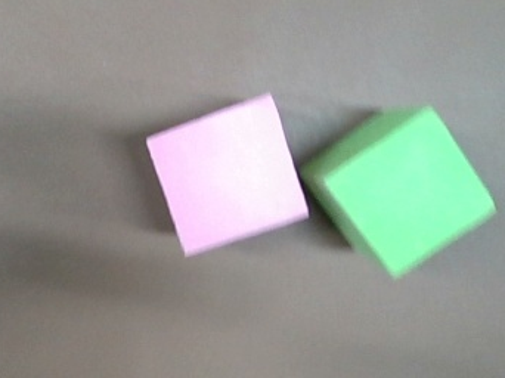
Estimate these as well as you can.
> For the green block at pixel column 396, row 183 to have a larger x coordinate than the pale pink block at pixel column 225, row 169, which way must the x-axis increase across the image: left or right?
right
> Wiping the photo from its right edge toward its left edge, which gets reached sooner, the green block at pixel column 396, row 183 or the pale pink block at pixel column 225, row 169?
the green block
